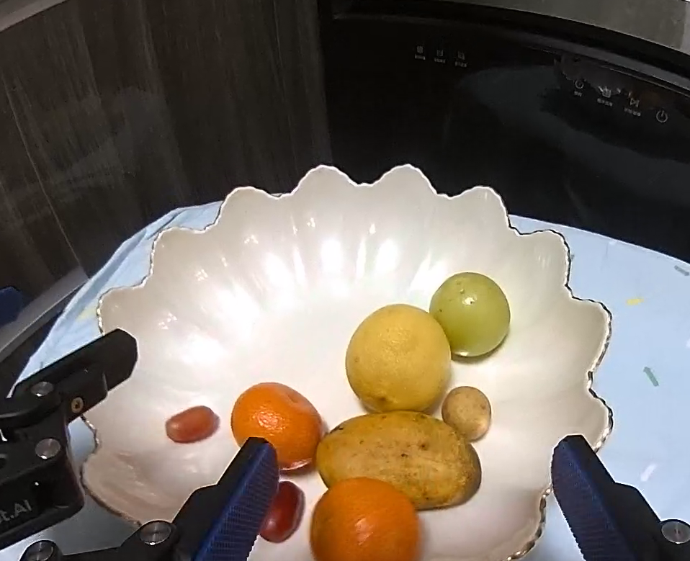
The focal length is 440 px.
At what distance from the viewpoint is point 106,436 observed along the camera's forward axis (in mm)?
192

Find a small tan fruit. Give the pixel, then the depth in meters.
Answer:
[467, 412], 0.206 meters

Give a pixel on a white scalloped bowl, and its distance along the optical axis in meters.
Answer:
(278, 287), 0.311 meters

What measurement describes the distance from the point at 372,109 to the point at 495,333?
41.6 centimetres

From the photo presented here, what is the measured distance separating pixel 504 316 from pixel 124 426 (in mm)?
218

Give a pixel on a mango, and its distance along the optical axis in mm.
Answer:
[396, 459], 181 mm

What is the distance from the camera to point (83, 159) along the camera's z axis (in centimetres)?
44.3

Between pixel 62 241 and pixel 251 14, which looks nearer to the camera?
pixel 62 241

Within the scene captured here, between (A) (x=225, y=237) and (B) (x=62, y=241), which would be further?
(B) (x=62, y=241)

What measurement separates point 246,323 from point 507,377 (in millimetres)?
172

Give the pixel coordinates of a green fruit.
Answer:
(469,314)

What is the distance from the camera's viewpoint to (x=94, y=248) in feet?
1.641

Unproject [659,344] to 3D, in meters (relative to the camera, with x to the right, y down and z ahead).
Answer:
(0.210, 0.040, 0.243)

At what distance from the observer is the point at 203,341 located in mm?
282

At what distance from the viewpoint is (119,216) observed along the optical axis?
511mm

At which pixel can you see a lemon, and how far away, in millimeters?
(399, 358), 205 millimeters

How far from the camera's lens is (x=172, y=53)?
460 mm

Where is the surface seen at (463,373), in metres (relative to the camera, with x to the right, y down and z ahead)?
(0.069, 0.054, 0.249)

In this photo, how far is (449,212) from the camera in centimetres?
29.2

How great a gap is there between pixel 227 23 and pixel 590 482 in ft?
1.947

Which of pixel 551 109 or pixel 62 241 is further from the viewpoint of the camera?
pixel 62 241

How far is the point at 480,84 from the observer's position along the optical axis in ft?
1.391

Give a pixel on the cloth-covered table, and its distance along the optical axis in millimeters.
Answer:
(681, 374), 220 millimeters
